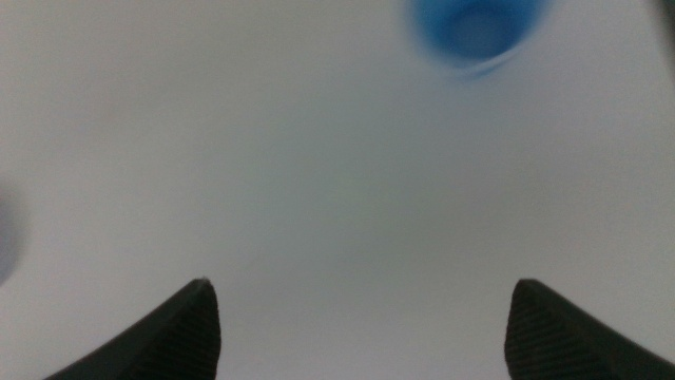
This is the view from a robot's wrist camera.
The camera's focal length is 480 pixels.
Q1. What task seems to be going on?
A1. Unclear; the gripper is open and empty

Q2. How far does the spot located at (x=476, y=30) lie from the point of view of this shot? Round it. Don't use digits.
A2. twelve inches

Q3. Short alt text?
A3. Blurry view of a pale surface past gripper fingers

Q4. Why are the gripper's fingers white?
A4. The gripper's fingers are actually black, not white.

